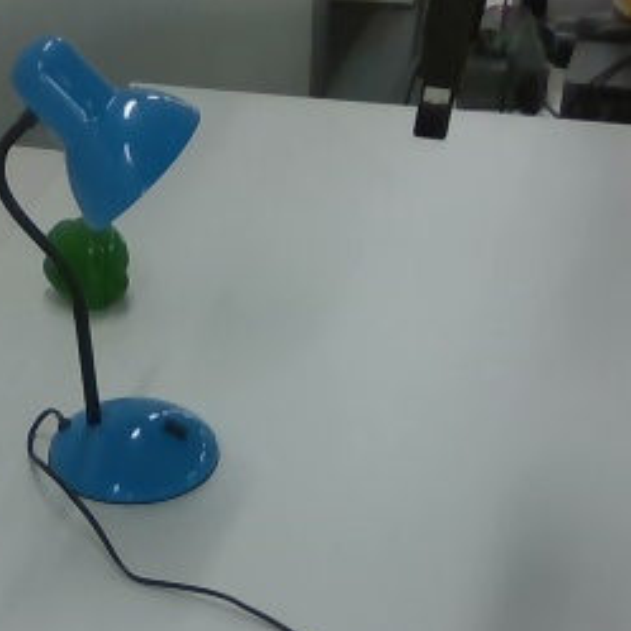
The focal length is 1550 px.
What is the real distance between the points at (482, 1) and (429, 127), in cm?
8.3
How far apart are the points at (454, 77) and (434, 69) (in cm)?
1.3
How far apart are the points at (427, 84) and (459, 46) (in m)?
0.044
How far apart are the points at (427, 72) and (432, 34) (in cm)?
2.3
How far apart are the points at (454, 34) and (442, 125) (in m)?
0.065
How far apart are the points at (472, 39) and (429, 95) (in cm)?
4.2
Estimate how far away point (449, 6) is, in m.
0.942
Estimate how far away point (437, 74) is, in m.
0.962
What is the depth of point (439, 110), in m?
0.991
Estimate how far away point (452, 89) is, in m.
0.989
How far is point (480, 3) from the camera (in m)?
0.978
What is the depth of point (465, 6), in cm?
94.0
